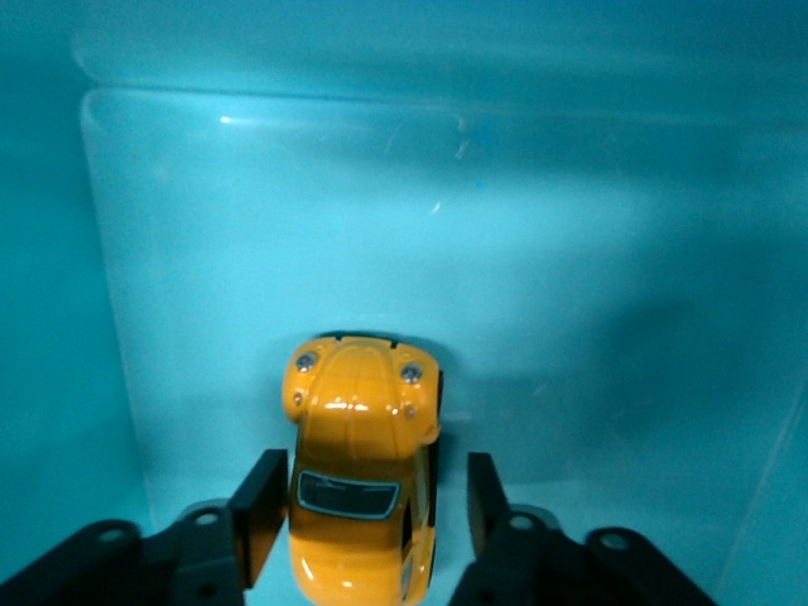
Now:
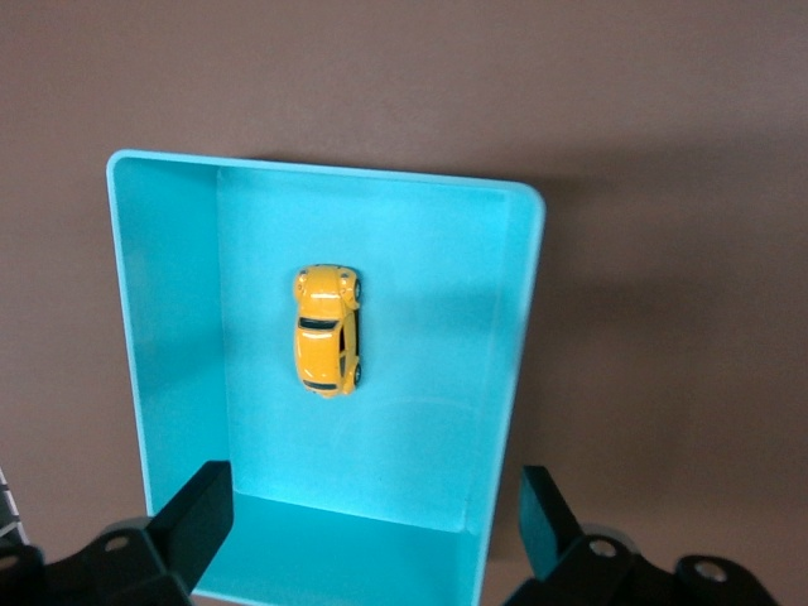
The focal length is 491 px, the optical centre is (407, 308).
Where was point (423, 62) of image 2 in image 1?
out of view
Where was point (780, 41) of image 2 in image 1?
out of view
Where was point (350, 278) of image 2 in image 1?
[424, 376]
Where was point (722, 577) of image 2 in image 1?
on the gripper
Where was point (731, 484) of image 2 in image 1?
out of view
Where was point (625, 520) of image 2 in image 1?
out of view
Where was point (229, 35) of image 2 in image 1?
out of view
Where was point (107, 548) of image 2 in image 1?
on the gripper
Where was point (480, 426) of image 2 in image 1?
out of view
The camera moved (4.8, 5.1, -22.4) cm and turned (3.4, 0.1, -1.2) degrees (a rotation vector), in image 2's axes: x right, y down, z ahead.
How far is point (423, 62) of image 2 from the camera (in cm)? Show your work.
Match in image 1: out of view, so can't triangulate
Estimated depth ≈ 32.4 cm
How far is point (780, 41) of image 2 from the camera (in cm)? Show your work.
Match in image 1: out of view, so can't triangulate
Estimated depth ≈ 29.0 cm
